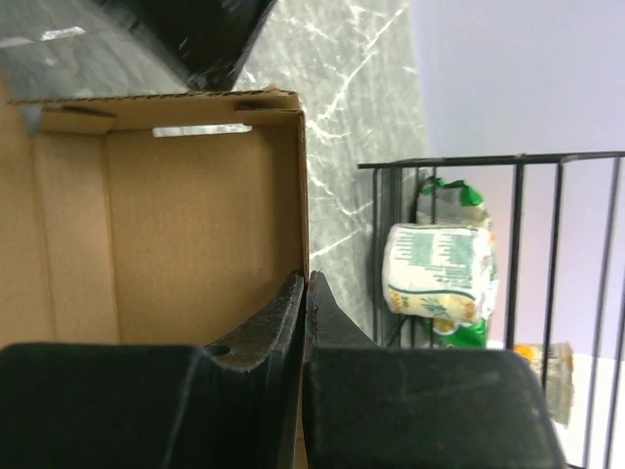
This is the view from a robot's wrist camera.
front-most of pixel 382,321, pixel 27,212 ... pixel 27,212
front-most of pixel 543,379, pixel 241,290 ... pixel 241,290
front-most of pixel 442,317, pixel 237,152 ... pixel 237,152
measured distance pixel 241,290 to pixel 543,379 (cm) ... 32
